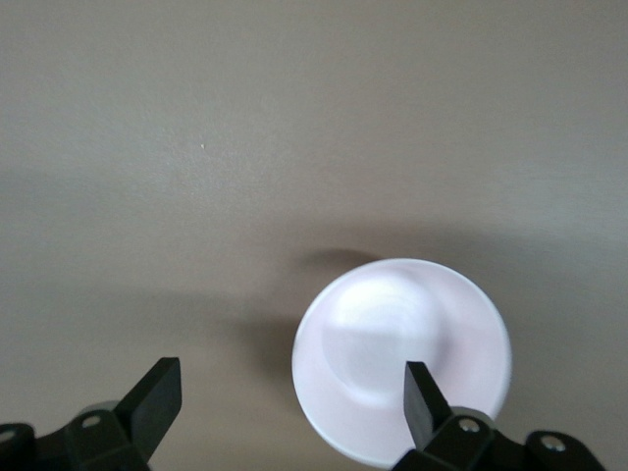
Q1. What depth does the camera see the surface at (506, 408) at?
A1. Close to 10.3 inches.

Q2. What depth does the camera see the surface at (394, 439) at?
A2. Close to 9.5 inches.

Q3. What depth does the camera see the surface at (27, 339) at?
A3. Close to 10.0 inches.

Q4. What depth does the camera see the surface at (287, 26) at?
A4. Close to 9.2 inches.

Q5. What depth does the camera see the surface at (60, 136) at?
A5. Close to 9.4 inches.

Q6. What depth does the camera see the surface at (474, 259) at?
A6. Close to 9.9 inches.

